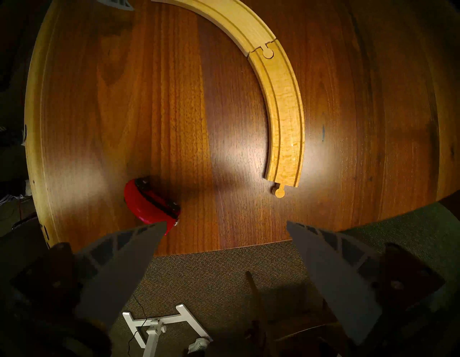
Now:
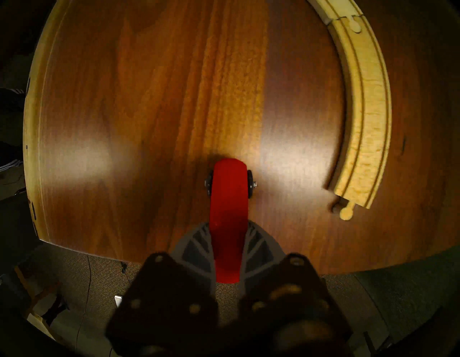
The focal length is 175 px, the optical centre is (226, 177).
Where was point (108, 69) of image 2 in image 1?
[93, 116]
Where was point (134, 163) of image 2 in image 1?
[123, 181]
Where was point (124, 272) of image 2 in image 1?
hidden
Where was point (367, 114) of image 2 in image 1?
[282, 120]
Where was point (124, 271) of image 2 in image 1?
hidden
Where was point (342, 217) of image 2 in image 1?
[278, 196]
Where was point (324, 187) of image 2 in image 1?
[262, 177]
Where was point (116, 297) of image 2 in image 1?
[124, 314]
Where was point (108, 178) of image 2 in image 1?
[106, 195]
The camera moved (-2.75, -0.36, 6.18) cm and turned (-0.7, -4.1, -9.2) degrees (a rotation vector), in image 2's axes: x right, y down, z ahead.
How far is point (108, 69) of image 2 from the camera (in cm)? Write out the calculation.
Same point in image 1: (93, 116)
Lens distortion: too large to triangulate
Depth by eye ≈ 13.3 cm
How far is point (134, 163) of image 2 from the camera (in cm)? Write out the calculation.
Same point in image 1: (123, 181)
Lens distortion: small
With the camera's turn undone = (123, 181) rotated by (0.7, 4.1, 9.2) degrees = (140, 164)
Parallax in x = 140 - 134 = 6 px, too small to triangulate
Depth by eye ≈ 14.7 cm
